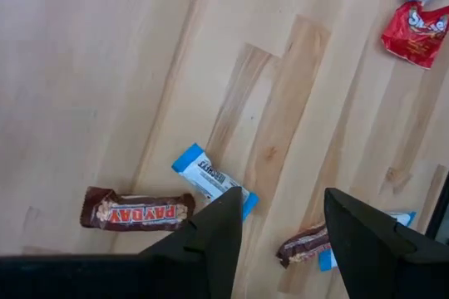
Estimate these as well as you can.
I need the approach-axis distance from the fingertips to the light blue-and-white bar located at (214,178). No need to be exact. Use a full sentence. -> In the pointing direction, the distance still to close between the jaws and the light blue-and-white bar located at (214,178) is 14 cm.
I need the approach-axis distance from the fingertips to the brown bar located at (137,208). No need to be exact. Use a full sentence. -> In the pointing direction, the distance still to close between the jaws and the brown bar located at (137,208) is 11 cm.
The brown bar located at (137,208) sideways from the fingers: how far? No need to be exact. Use a full sentence. -> I need to move sideways to line up with the brown bar located at (137,208), and the move is 12 cm left.
Which vertical adjustment, up or down in the camera picture, aims the jaws straight at the brown bar located at (137,208)? Use a full sentence. -> For pointing at the brown bar located at (137,208), the required shift in the wrist image is down.
how far left or right do the fingers have to go to be in line with the light blue-and-white bar located at (214,178)
No need to be exact. Use a full sentence. -> Lining my fingers up with the light blue-and-white bar located at (214,178) takes a sideways move of 5 cm left.
